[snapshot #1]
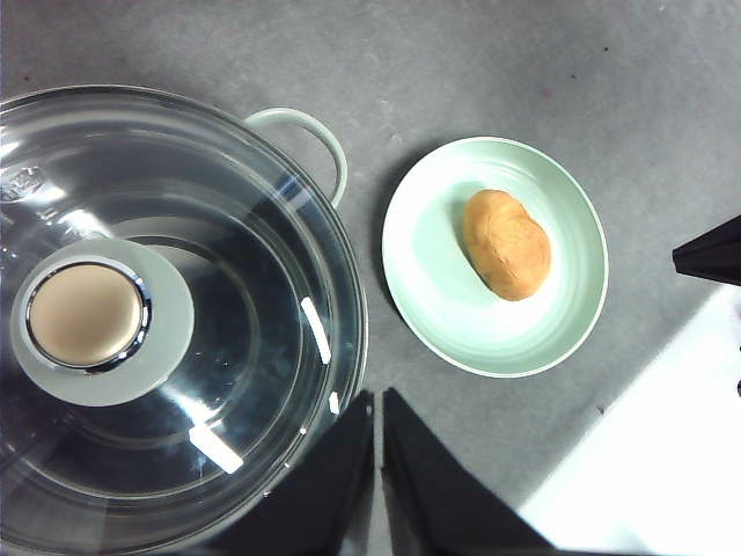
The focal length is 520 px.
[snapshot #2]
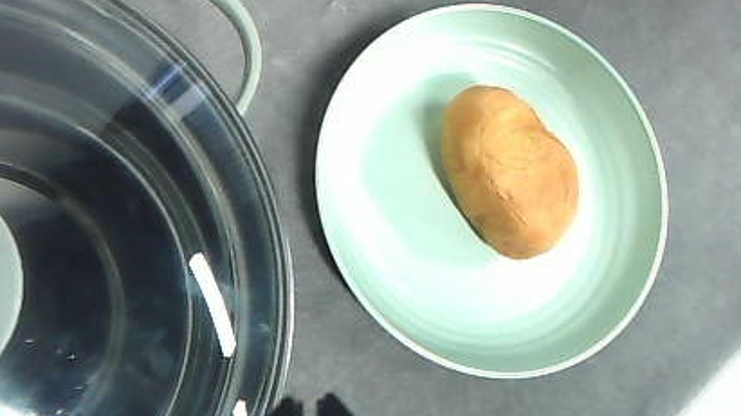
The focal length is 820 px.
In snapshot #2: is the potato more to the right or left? right
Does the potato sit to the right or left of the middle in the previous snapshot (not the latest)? right
